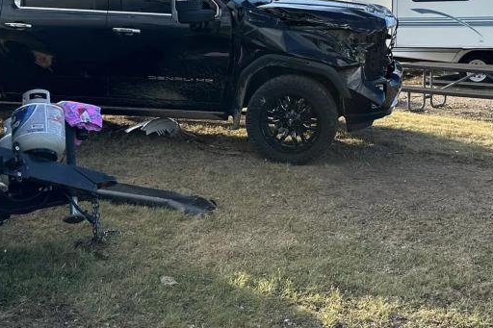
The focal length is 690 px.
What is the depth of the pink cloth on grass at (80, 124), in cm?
421.1
